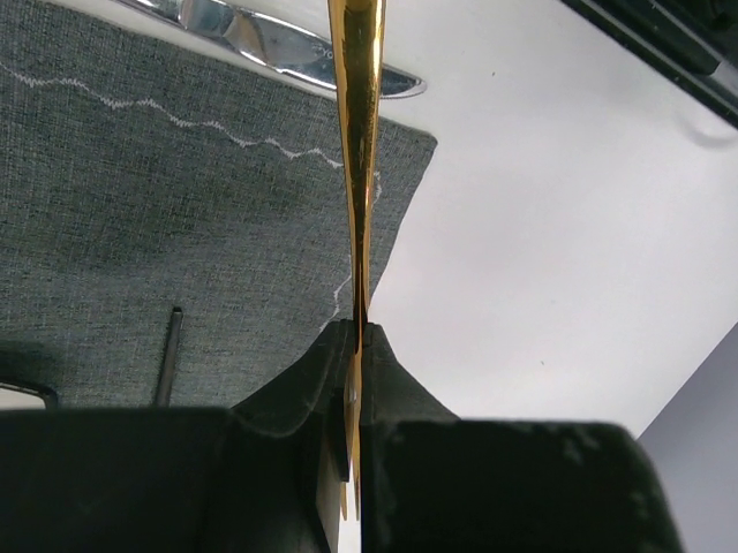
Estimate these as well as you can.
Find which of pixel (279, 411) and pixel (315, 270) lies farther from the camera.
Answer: Looks like pixel (315, 270).
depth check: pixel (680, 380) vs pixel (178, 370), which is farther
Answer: Pixel (680, 380), by depth.
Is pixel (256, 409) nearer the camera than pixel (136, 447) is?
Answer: no
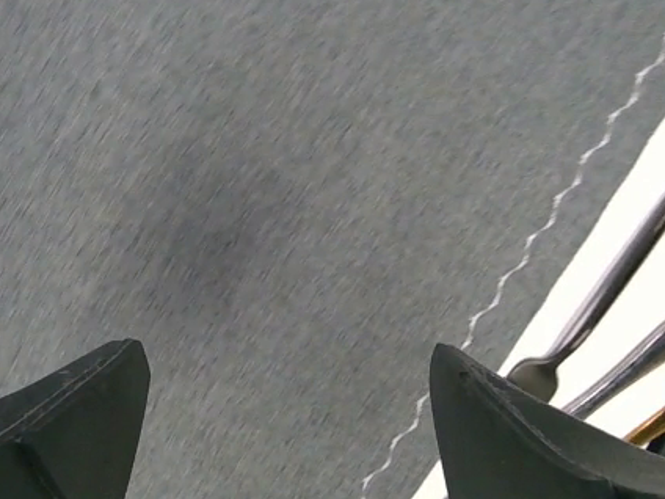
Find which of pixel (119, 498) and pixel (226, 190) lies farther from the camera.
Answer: Looks like pixel (226, 190).
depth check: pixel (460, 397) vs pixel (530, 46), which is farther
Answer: Pixel (530, 46), by depth.
